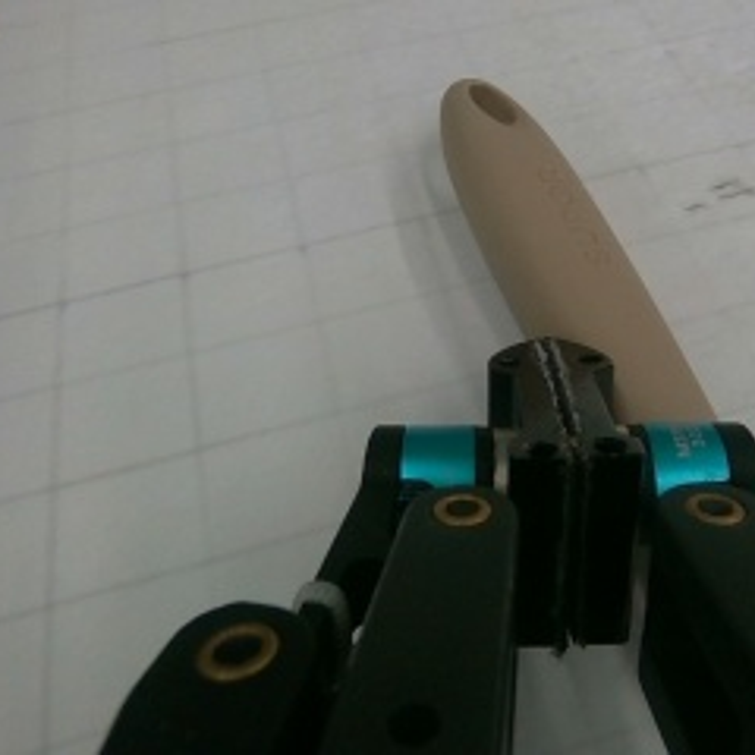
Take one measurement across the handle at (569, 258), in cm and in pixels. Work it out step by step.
Real size ≈ 2.0 cm
Opposite edges: (505, 296), (614, 233)
Size in the image = √((614 − 505)² + (296 − 233)²) = 126 px
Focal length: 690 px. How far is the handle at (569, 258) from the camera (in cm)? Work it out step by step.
Depth = focal length × real size / size in the image = 690 × 2.0 / 126 = 11.0 cm
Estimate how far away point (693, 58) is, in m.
0.16
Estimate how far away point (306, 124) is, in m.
0.15
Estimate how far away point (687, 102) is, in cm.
15.3
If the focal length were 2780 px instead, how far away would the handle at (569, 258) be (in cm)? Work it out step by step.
Depth = focal length × real size / size in the image = 2780 × 2.0 / 126 = 44.1 cm
